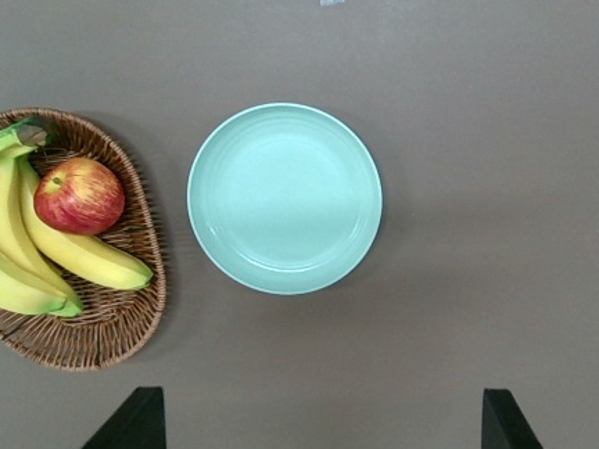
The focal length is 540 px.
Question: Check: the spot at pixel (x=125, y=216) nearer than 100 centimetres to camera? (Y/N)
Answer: Y

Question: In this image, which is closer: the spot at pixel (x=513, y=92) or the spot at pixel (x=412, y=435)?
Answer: the spot at pixel (x=513, y=92)

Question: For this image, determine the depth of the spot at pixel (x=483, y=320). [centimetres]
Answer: 58.1 centimetres

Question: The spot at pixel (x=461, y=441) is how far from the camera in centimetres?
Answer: 61.8 centimetres

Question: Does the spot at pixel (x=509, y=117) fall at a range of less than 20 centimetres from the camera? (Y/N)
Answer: N

